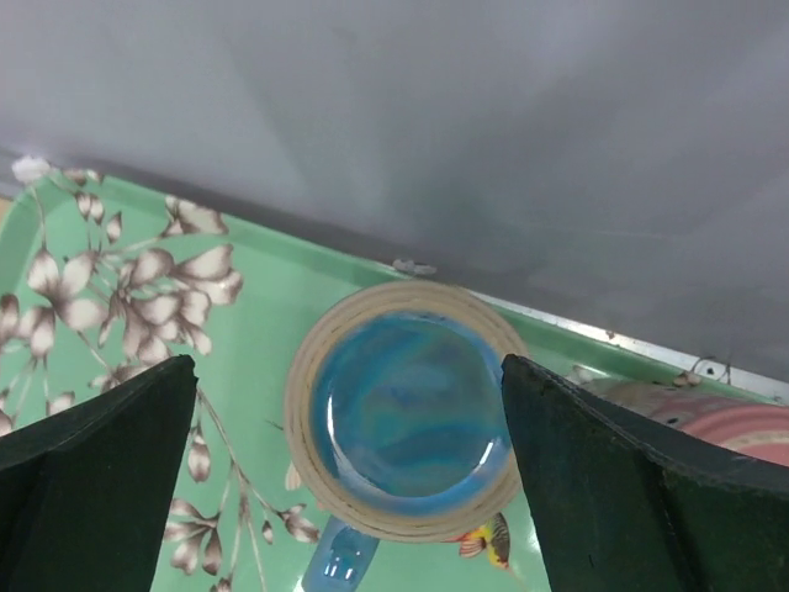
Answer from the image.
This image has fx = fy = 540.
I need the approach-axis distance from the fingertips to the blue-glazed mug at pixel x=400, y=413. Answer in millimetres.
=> 8 millimetres
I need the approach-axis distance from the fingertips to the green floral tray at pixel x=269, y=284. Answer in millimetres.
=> 126 millimetres
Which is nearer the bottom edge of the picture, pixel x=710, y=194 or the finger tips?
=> the finger tips
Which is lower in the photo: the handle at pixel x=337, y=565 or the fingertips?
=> the handle at pixel x=337, y=565
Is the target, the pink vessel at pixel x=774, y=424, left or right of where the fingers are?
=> right
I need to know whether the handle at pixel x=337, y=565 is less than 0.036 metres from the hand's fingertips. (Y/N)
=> N
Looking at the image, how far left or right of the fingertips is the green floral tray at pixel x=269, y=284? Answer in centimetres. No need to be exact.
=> 4 centimetres to the left
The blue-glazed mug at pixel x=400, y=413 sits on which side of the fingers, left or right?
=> right
